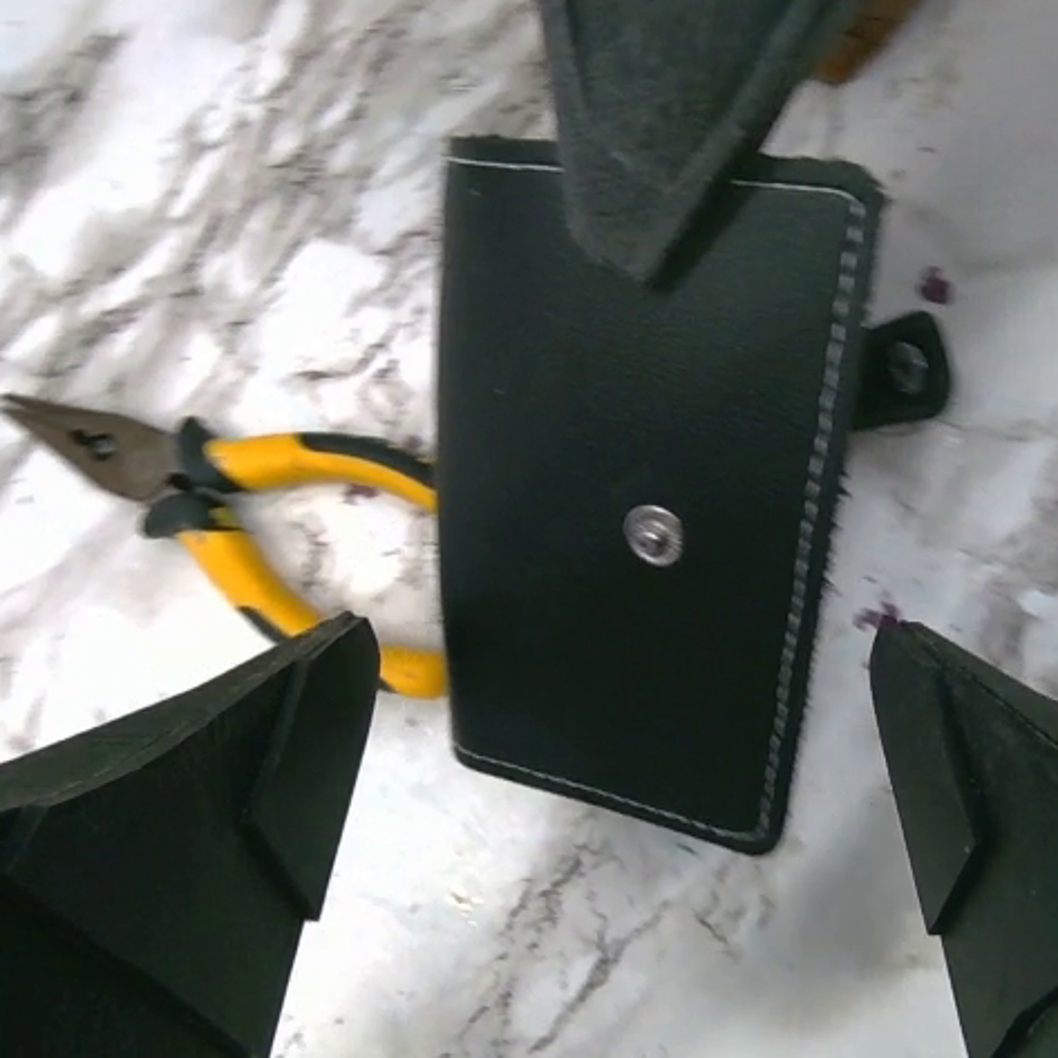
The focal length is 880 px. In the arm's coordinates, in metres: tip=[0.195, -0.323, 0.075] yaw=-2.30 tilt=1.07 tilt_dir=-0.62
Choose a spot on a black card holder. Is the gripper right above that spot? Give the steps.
Black card holder: pixel (611, 410)
Where the gripper would land: (623, 642)
Offset right in the image ≈ 0.006 m
Offset up in the image ≈ 0.031 m
Image right, in the arm's axes = (cos(yaw), sin(yaw)) = (cos(-2.30), sin(-2.30)) = (-0.666, -0.746)
Image up, in the arm's axes = (-sin(yaw), cos(yaw)) = (0.746, -0.666)
Move = offset right × image right + offset up × image up = 0.006 × (-0.666, -0.746) + 0.031 × (0.746, -0.666) = (0.019, -0.025) m
New position = tip + move = (0.195, -0.323) + (0.019, -0.025) = (0.214, -0.348) m
Length of the move = √(0.019² + (-0.025)²) = 0.031 m
Lined up (within 0.02 m)? 0.031 ≥ 0.02, so no
